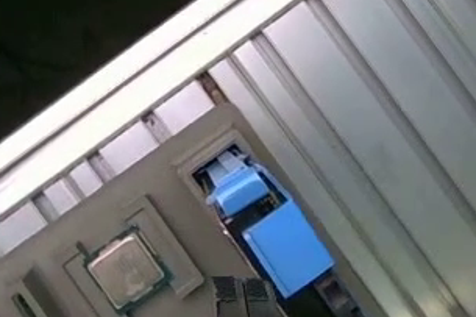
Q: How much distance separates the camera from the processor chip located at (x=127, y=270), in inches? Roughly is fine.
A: 13 in.
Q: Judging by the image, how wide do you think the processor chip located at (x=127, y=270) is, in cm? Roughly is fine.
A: 3 cm.
